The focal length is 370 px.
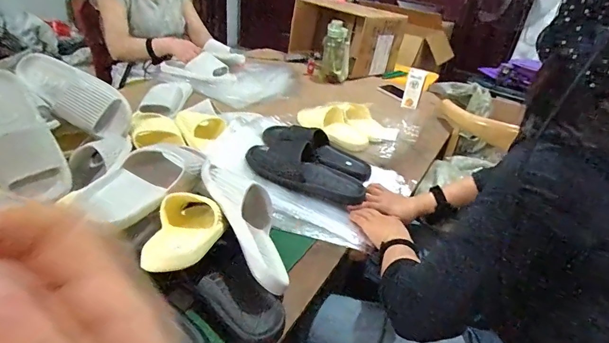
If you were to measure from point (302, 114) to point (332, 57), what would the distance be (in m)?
0.420

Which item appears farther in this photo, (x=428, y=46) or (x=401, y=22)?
(x=428, y=46)

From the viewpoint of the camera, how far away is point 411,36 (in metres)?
2.461

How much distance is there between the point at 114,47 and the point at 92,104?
0.753 m

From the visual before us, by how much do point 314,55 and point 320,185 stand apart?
85.5cm

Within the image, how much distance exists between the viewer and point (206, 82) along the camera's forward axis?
51.94 inches

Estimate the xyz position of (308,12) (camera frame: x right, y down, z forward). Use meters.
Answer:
(0.020, -0.716, 1.667)

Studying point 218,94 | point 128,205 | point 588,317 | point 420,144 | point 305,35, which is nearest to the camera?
point 588,317

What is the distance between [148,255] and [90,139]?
400mm

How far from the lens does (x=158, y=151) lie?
69.4 cm

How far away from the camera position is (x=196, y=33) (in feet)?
5.488

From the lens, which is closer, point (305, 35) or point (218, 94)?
point (218, 94)

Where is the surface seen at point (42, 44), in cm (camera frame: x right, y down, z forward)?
(-160.0, -77.3, 225.6)

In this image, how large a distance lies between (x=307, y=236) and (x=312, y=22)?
1.299 meters

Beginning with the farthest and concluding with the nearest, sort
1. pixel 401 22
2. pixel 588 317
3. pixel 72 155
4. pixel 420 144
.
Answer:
pixel 401 22 → pixel 420 144 → pixel 72 155 → pixel 588 317

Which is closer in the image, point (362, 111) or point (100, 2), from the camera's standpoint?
point (362, 111)

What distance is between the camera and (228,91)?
1321 millimetres

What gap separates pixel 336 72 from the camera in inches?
55.83

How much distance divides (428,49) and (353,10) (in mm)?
1390

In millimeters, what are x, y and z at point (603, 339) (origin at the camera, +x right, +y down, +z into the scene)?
(391, 220, 484)

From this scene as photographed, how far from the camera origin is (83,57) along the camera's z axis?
2402 millimetres

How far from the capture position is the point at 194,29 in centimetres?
166.4

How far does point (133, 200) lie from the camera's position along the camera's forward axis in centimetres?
62.3
